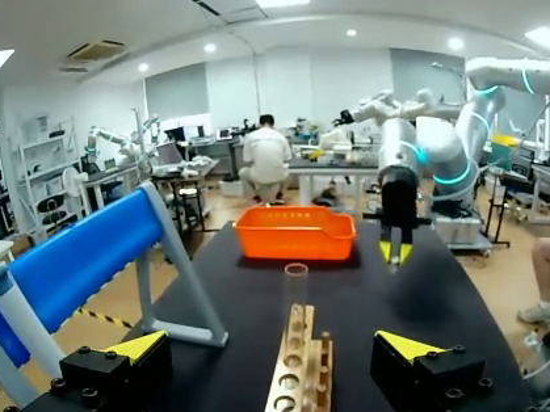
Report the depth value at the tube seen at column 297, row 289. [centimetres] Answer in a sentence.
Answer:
From the viewpoint of this photo, the tube seen at column 297, row 289 is 46.7 cm away.
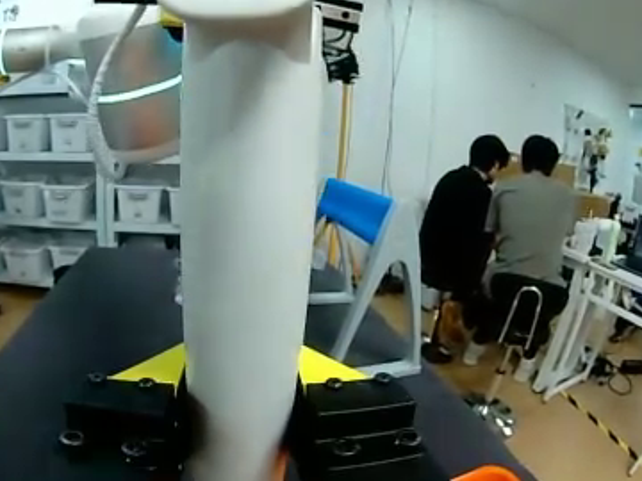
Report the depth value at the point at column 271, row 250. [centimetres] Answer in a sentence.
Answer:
From the viewpoint of this photo, the point at column 271, row 250 is 6.8 cm away.
